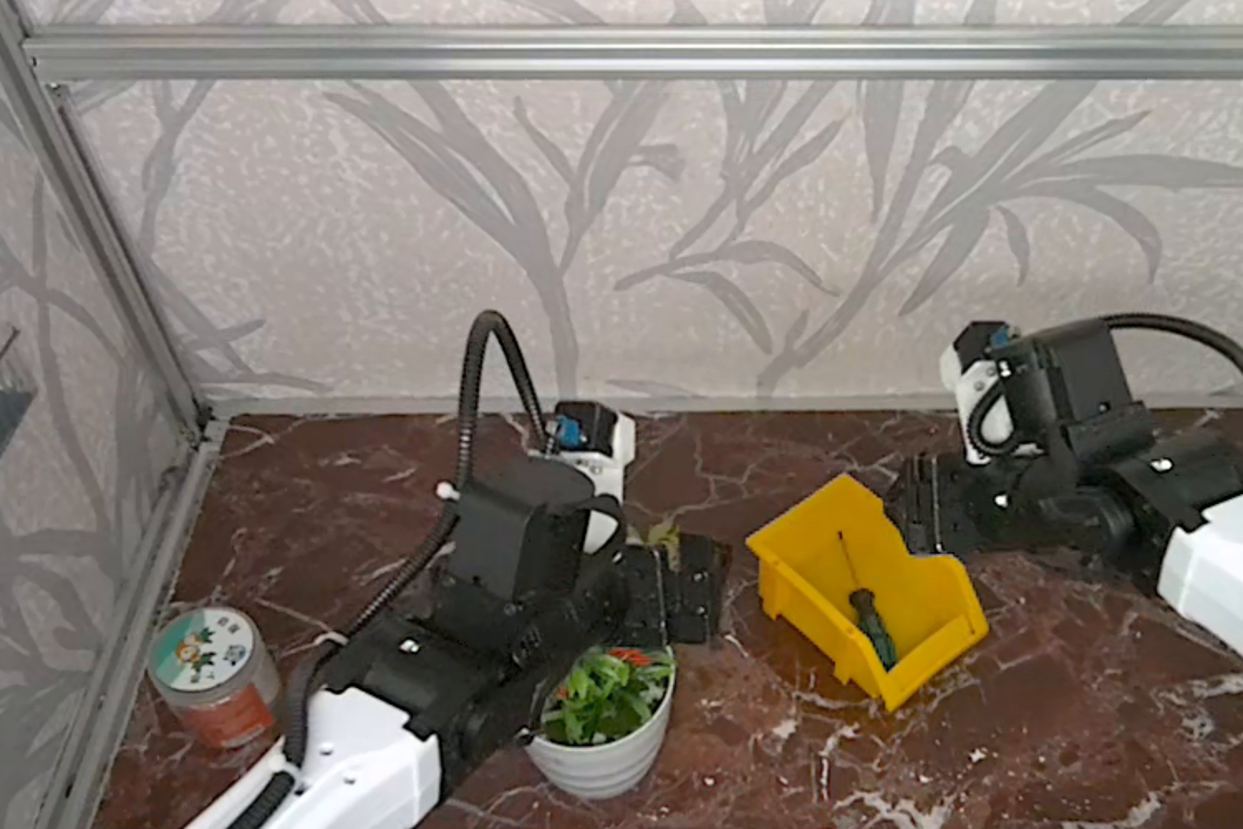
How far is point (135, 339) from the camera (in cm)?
114.0
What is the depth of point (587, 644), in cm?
69.1
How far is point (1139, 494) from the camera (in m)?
0.602
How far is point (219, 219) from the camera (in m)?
1.101
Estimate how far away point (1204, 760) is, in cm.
98.9
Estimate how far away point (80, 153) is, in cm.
101.8
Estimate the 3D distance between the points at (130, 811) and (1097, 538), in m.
0.772
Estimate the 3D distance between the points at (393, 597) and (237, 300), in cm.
66.8
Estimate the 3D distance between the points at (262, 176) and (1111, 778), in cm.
88.0
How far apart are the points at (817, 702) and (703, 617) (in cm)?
32.0
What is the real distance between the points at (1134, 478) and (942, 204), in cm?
56.0
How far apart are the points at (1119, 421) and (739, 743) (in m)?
0.455
